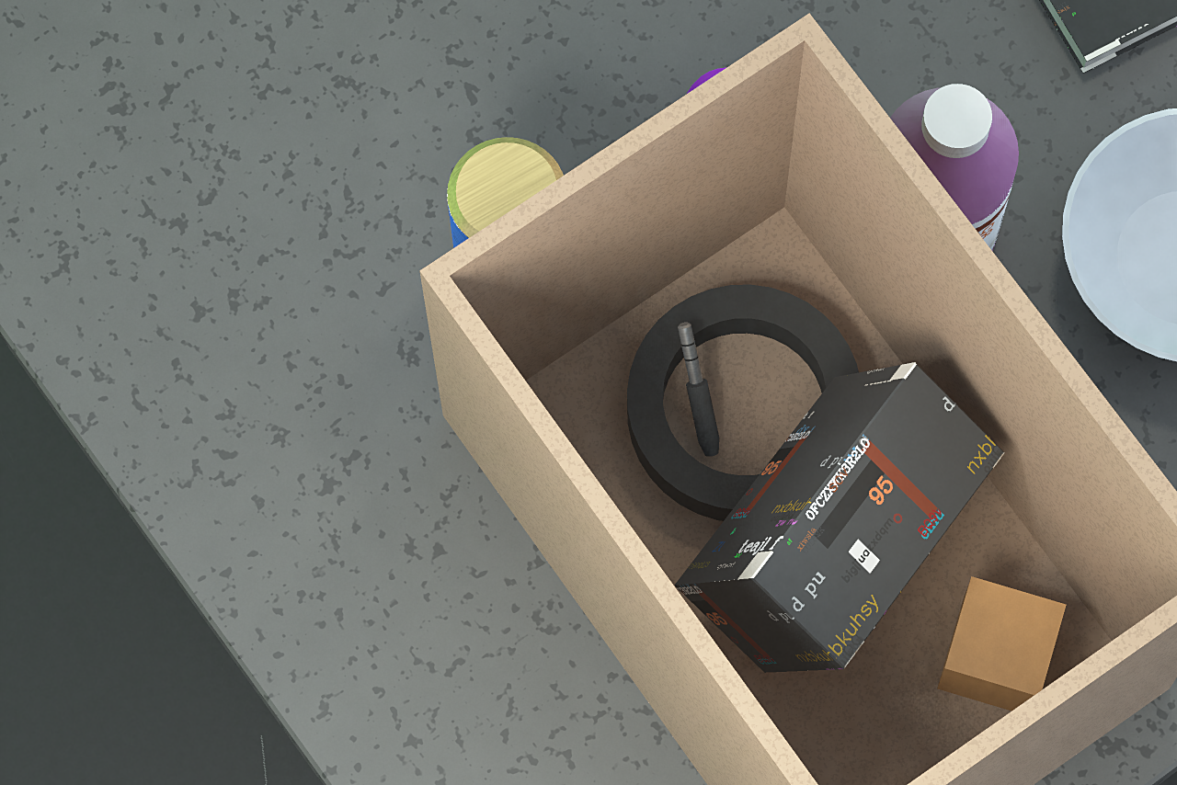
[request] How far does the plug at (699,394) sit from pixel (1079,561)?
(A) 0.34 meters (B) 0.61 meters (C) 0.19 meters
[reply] C
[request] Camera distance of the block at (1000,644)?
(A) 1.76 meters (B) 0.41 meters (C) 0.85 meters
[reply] A
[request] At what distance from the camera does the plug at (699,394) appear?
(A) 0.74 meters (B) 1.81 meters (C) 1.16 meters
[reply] B
